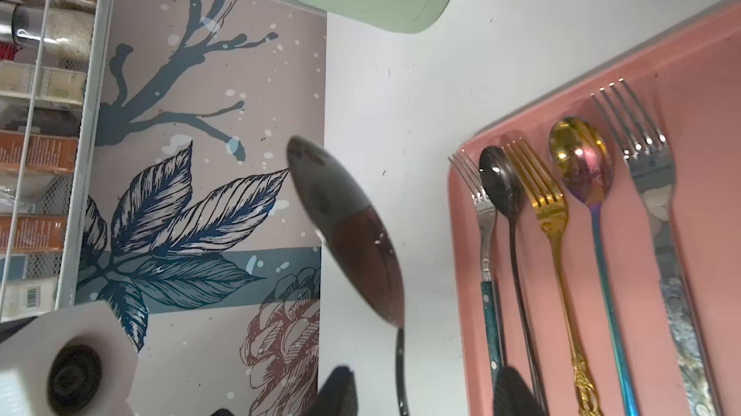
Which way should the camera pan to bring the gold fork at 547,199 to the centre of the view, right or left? right
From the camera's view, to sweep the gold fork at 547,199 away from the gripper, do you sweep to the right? yes
